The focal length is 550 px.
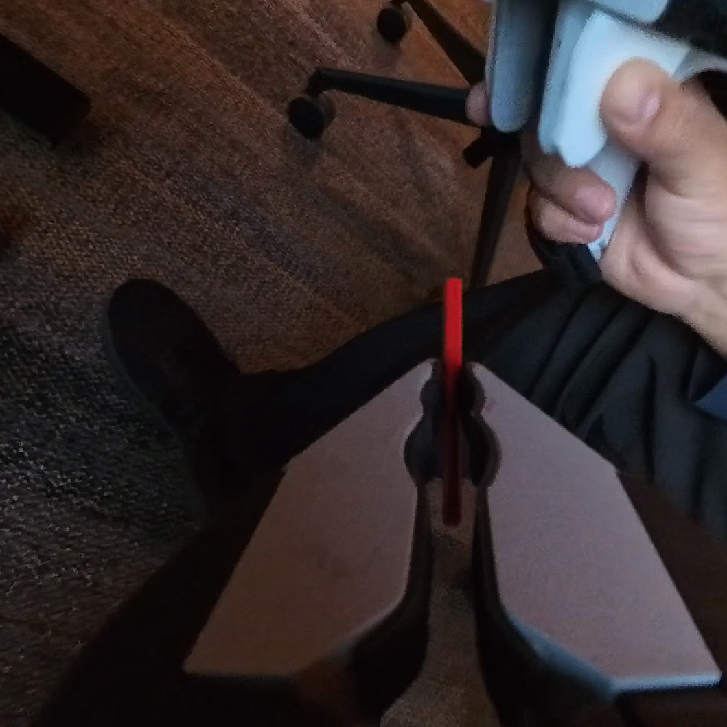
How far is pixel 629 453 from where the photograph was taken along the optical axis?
0.246m

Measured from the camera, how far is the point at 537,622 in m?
0.064

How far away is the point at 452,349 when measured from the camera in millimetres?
139

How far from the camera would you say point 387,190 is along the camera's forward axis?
1014mm

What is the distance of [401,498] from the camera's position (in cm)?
8.9

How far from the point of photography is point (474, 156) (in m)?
1.069

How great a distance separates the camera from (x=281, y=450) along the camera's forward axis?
0.463 metres

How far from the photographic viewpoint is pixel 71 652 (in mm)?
527

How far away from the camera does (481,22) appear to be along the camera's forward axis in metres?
1.472
